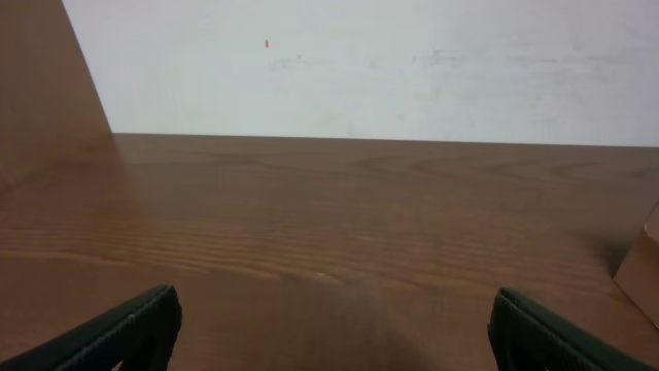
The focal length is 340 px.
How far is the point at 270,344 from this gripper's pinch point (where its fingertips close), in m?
0.21

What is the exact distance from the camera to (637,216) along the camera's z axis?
40.0 centimetres

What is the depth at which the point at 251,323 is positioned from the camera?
29.1 cm

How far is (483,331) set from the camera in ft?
0.90

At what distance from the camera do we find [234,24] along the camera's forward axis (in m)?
0.56

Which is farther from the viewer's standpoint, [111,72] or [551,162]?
[111,72]

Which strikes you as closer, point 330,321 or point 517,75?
point 330,321

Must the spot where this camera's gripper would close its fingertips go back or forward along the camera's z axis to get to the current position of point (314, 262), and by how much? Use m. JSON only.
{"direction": "forward", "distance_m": 0.258}

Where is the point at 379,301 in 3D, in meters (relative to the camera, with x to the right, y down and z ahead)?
(0.043, 0.105, 0.306)

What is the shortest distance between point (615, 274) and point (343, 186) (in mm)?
319

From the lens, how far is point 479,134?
1.963 feet

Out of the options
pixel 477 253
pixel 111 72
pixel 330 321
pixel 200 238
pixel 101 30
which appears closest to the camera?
pixel 330 321

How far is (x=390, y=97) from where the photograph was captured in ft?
1.93

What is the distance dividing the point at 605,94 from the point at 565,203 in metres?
0.25

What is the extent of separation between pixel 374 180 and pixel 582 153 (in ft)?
1.19

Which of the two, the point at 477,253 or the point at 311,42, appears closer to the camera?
the point at 477,253

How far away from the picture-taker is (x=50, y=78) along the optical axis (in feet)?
1.86

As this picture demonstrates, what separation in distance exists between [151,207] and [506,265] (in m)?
0.44

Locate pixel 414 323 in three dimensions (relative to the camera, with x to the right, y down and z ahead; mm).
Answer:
(70, 117, 286)

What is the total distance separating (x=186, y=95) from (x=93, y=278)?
402mm

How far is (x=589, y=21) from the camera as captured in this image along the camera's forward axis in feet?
1.60

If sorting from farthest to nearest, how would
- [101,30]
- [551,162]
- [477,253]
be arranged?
[101,30] > [551,162] > [477,253]

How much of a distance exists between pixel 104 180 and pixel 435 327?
52.3 cm

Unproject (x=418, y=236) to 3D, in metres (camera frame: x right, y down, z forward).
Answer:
(0.099, 0.057, 0.384)

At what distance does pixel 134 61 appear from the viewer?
24.30 inches

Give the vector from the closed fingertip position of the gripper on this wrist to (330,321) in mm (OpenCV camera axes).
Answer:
(-1, 83, 195)

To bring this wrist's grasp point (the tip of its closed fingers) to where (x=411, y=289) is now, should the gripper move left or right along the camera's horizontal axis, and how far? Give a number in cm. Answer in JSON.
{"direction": "right", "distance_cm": 7.6}
